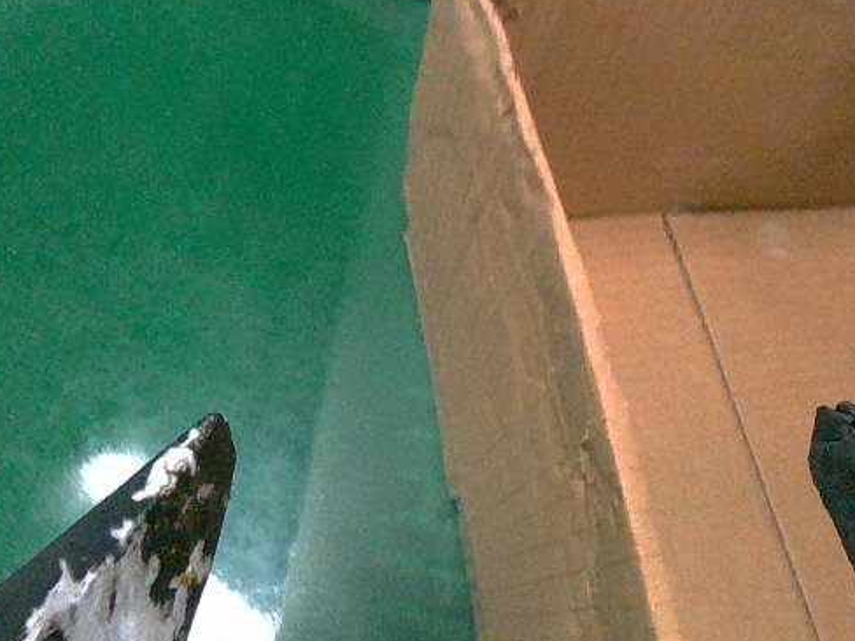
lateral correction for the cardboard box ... Right by 12.0 cm.
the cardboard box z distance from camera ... 37.7 cm.
